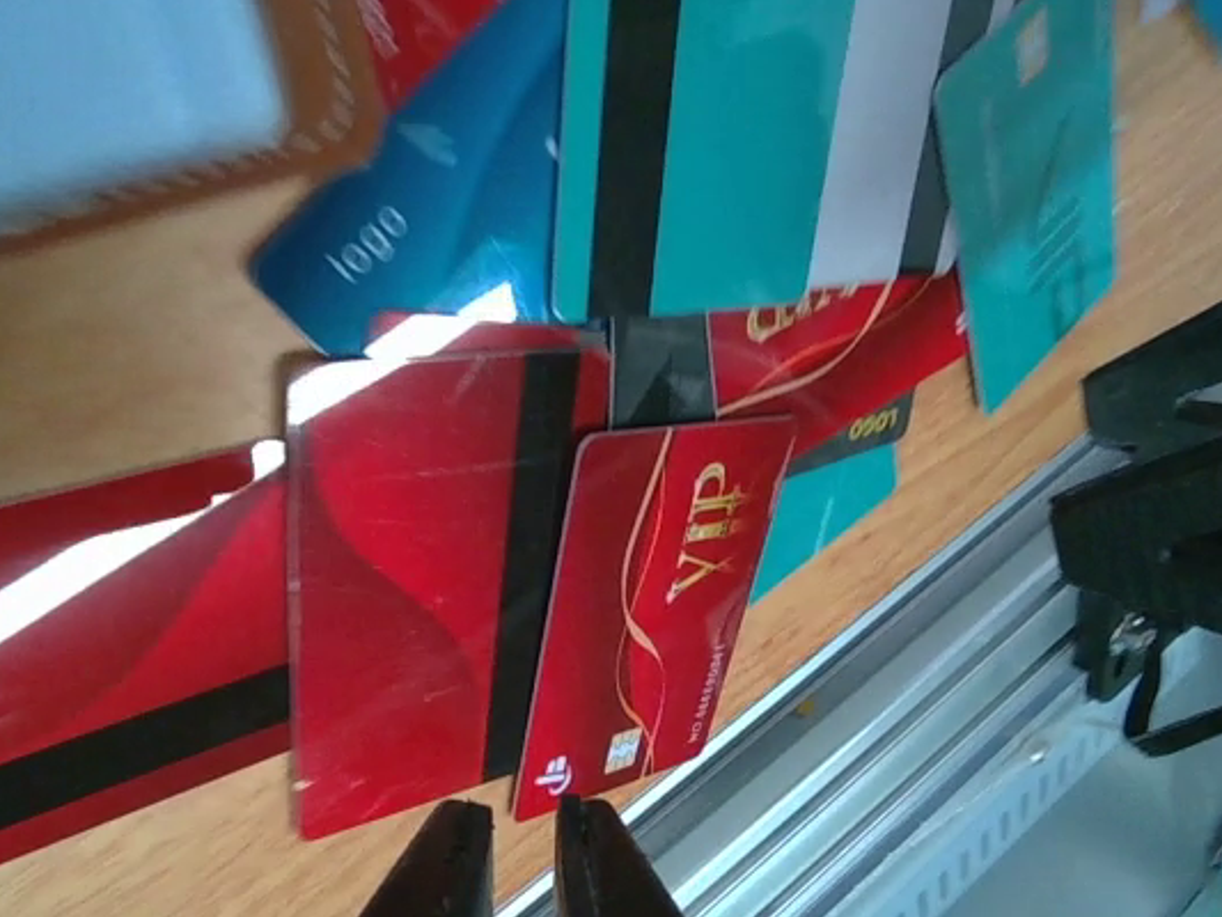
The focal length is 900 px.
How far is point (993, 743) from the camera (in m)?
0.29
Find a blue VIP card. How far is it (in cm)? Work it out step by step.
Pixel: (441, 225)
Edge pixels: (393, 120), (547, 271)
Size in the image = √((547 − 393)² + (271 − 120)²) = 216 px
Actual size ≈ 3.1 cm
Depth = focal length × actual size ÷ size in the image = 900 × 3.1 ÷ 216 = 12.9 cm
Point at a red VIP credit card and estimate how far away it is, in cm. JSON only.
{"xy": [33, 668], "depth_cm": 12.0}
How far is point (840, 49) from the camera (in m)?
0.15
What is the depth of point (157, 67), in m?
0.10
